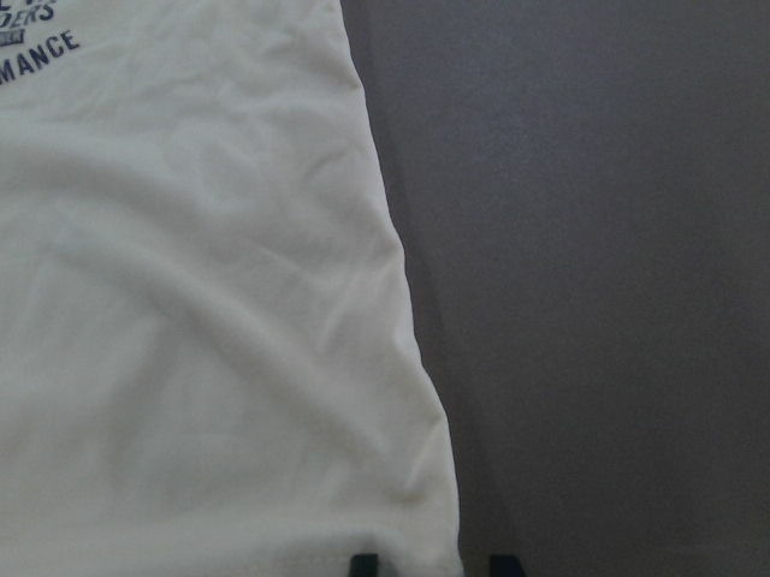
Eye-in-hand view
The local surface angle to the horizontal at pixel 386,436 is 4 degrees.
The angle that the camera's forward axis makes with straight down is 19 degrees.
